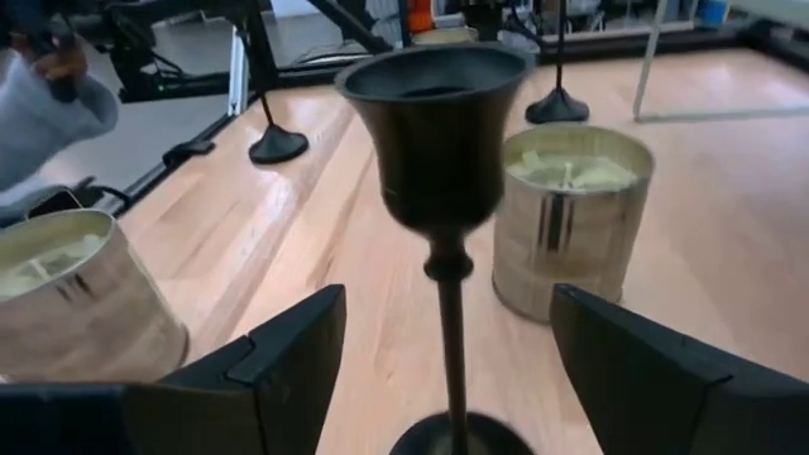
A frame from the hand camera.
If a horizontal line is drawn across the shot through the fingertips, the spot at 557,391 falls below it.
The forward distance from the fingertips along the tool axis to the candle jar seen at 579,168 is 0.126 m.
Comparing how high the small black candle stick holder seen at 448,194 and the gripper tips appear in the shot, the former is higher.
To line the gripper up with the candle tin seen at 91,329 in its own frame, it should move 0.161 m to the left and 0.057 m down.
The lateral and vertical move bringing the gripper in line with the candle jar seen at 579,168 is 0.084 m to the right and 0.009 m up.
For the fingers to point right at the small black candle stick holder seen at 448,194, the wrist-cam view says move up.
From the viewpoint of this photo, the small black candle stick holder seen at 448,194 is 0.072 m away.
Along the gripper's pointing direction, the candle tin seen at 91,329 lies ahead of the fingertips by 0.069 m.
